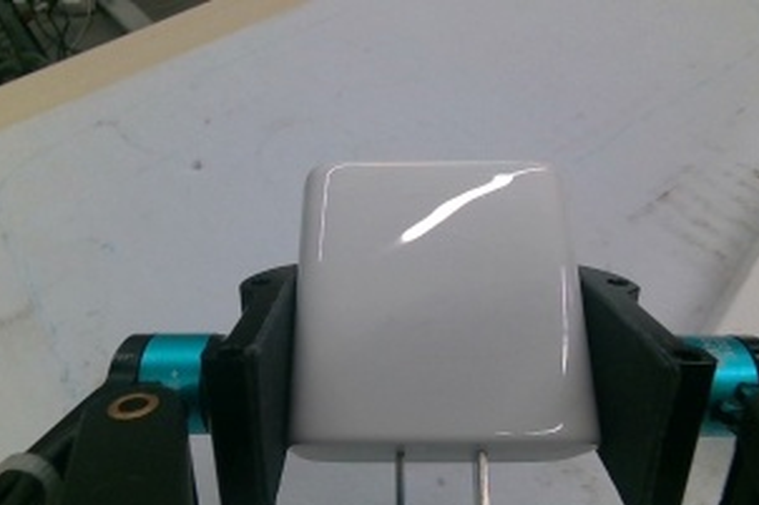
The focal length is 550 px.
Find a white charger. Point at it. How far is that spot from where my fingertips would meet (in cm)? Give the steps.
Where the fingertips would meet: at (434, 331), depth ≈ 11.2 cm
White charger: at (446, 370), depth ≈ 9.0 cm
Forward = object depth − fingertip depth = 9.0 − 11.2 = -2.2 cm
Right of the fingertips ≈ 0.0 cm
Down from the fingertips ≈ 0.5 cm
Distance = √(forward² + right² + down²) = √((-2.2)² + 0.0² + 0.5²) = 2.3 cm
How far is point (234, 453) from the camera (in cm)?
7.7
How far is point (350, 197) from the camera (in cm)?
10.3
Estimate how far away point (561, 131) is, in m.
0.267
